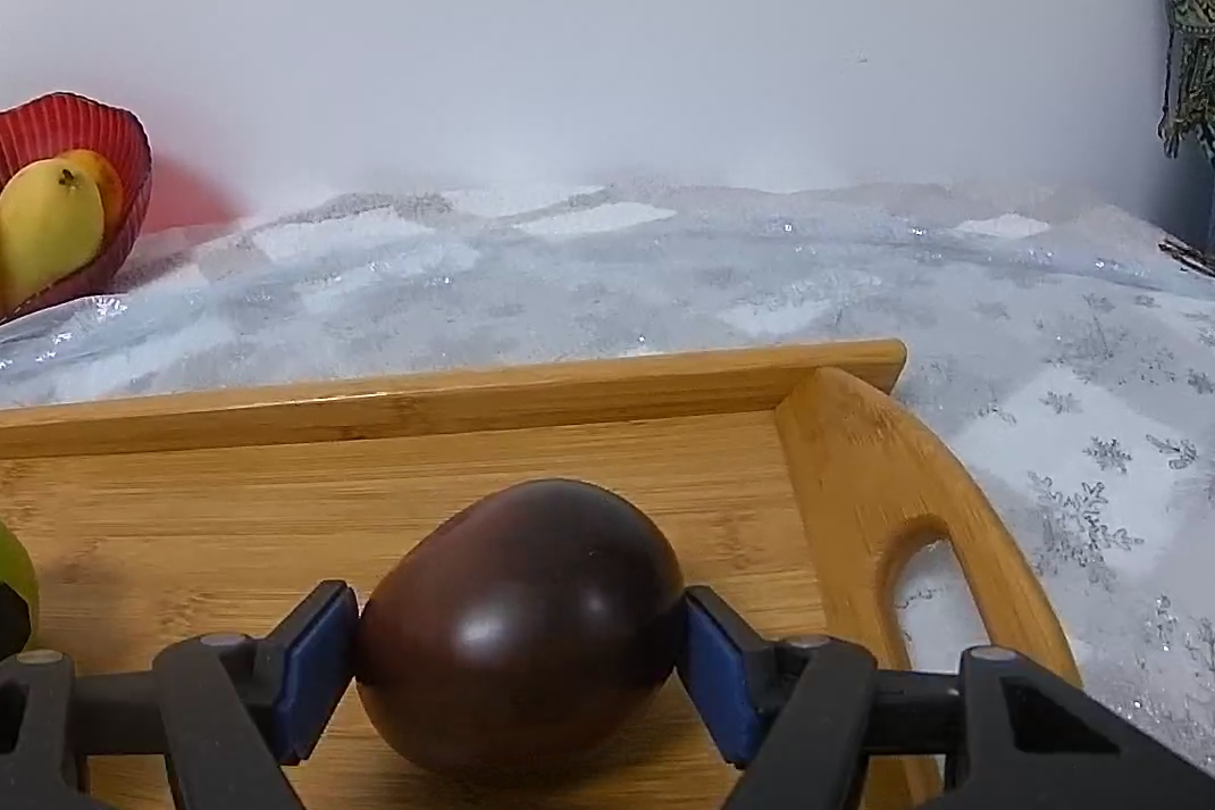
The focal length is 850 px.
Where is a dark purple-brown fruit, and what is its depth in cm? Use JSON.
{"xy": [522, 631], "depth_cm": 12.0}
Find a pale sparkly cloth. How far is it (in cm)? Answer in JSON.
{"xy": [1209, 489], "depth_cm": 20.4}
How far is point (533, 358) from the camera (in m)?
0.326
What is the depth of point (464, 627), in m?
0.121
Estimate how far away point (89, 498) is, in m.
0.265
